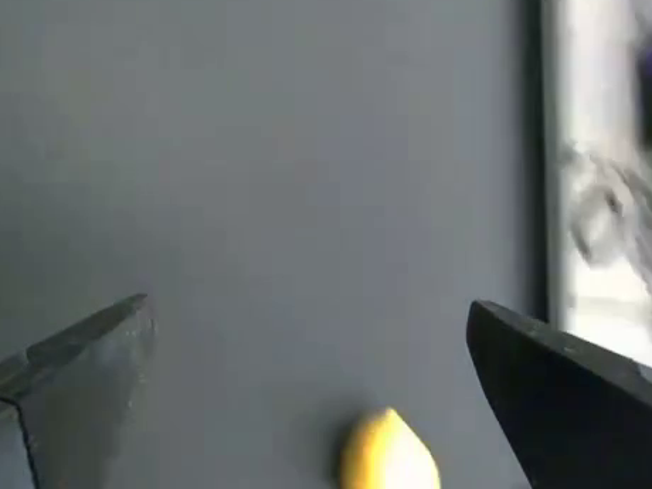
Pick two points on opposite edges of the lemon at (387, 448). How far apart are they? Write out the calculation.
Physical size: about 5.0 cm
Edge pixels: (346, 448), (427, 448)
Size in pixels = 427 - 346 = 81 px
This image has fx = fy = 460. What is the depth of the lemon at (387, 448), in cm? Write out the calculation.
Depth = focal length * physical size / size in pixels = 460 * 5.0 / 81 = 28.4 cm
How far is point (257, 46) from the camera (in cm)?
24.9
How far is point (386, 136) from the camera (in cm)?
29.0
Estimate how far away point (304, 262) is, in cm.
26.9
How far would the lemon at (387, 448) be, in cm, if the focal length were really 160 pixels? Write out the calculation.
Depth = focal length * physical size / size in pixels = 160 * 5.0 / 81 = 9.9 cm
